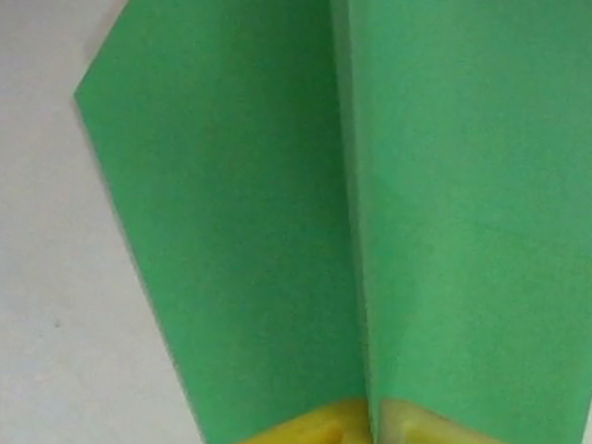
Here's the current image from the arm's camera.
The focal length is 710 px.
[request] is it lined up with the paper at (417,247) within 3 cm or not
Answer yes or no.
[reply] Yes.
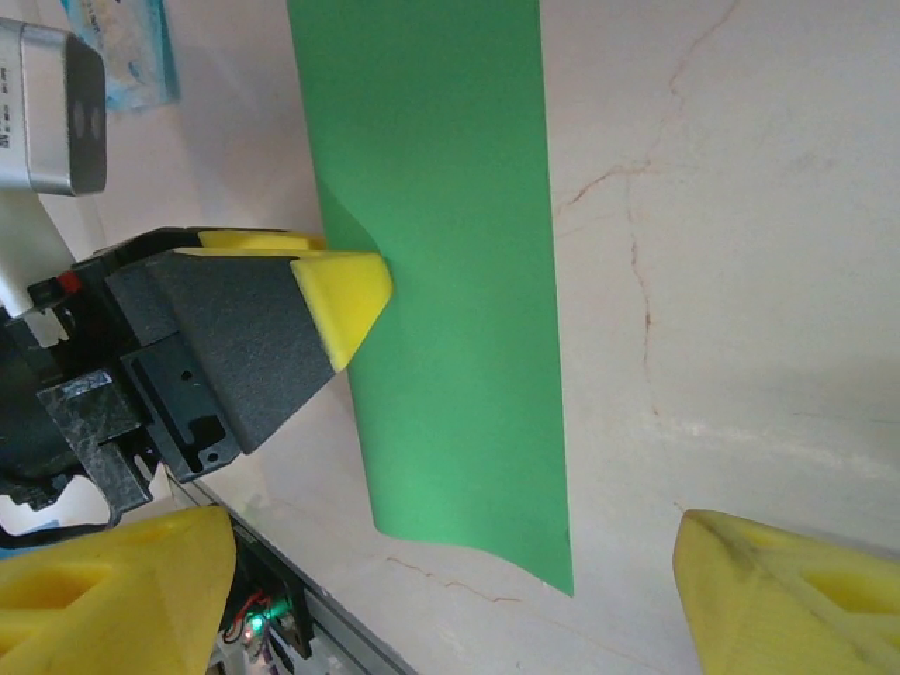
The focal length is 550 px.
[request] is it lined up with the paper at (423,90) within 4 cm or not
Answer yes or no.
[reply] No.
